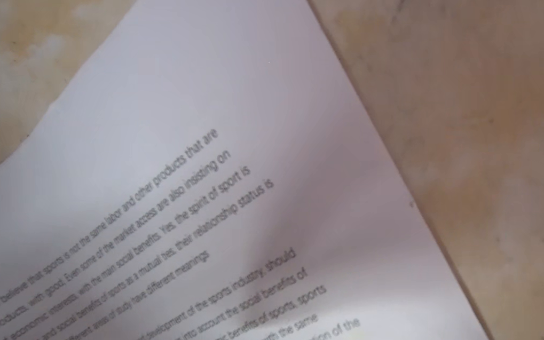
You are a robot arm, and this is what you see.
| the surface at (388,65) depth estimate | 8.7 cm. |
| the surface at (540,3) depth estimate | 6.9 cm. |
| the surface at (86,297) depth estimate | 15.0 cm. |
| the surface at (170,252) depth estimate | 12.8 cm. |
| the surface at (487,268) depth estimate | 8.0 cm. |
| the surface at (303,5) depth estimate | 9.5 cm. |
